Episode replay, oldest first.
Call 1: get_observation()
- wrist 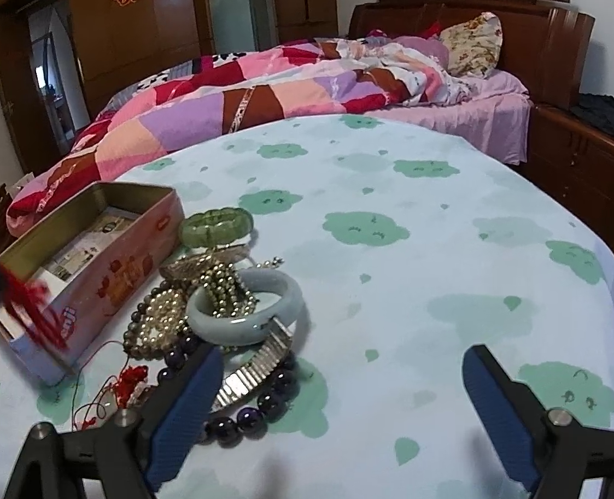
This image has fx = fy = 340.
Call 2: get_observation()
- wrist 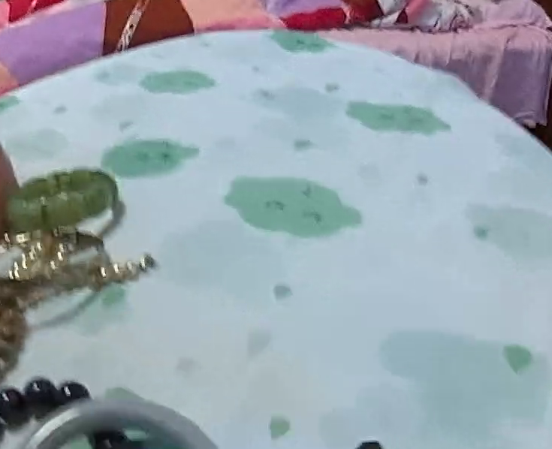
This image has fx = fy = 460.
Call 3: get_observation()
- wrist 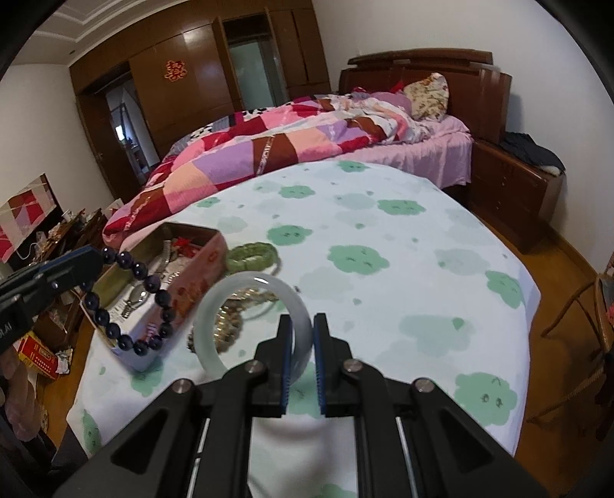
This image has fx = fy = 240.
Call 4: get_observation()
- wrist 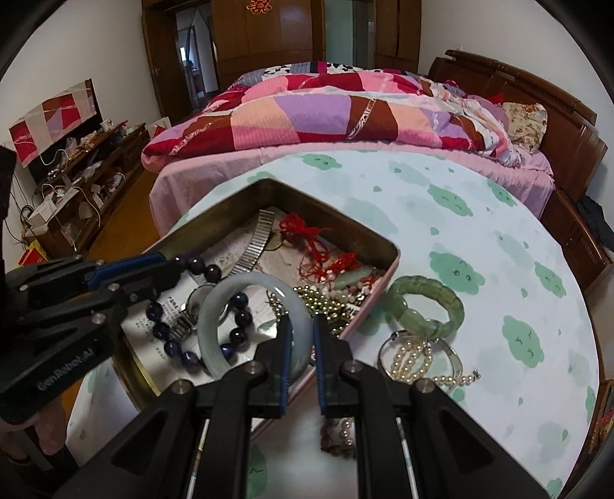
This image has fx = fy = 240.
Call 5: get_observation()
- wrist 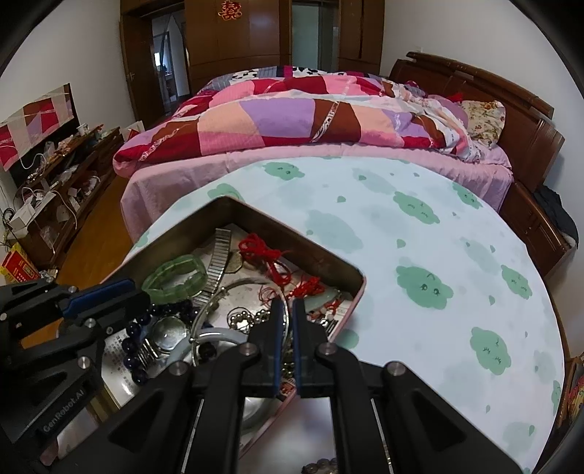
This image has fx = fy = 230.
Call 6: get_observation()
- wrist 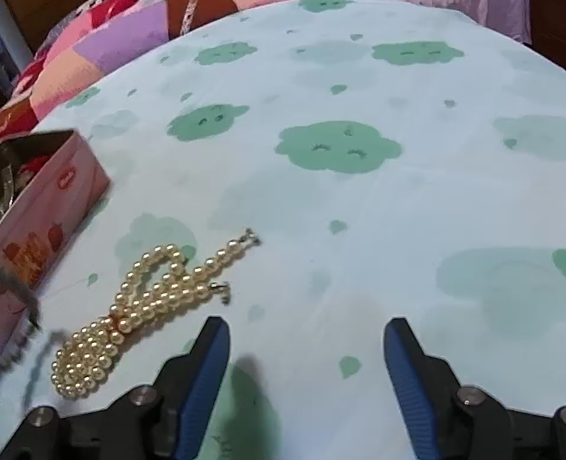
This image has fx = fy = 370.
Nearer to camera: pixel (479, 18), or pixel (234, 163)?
Pixel (234, 163)
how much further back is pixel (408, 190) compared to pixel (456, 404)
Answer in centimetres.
9.2 cm
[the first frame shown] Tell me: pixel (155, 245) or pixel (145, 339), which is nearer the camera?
Pixel (145, 339)
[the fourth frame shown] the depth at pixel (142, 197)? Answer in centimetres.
142.5 cm
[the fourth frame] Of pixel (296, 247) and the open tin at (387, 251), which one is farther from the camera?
Pixel (296, 247)
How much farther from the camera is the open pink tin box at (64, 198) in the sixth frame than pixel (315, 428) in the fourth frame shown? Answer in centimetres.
8.0 cm
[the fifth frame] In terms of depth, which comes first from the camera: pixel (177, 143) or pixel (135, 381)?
Pixel (135, 381)
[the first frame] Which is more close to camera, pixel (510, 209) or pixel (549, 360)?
Pixel (549, 360)
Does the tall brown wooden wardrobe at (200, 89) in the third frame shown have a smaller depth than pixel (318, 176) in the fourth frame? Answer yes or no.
No
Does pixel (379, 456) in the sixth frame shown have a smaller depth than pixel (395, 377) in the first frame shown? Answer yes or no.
Yes
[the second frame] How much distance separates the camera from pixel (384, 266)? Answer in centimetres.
20.0 cm
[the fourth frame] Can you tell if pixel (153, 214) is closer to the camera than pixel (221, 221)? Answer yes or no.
No
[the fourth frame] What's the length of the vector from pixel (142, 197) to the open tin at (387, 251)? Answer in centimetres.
182.3 cm
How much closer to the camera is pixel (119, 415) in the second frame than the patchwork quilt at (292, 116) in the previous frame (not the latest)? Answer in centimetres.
52.0 cm
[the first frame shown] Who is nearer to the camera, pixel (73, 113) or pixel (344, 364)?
Pixel (344, 364)
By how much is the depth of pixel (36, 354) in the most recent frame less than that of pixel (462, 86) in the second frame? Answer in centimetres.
20.1 cm
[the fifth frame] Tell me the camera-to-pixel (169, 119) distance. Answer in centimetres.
80.0 cm
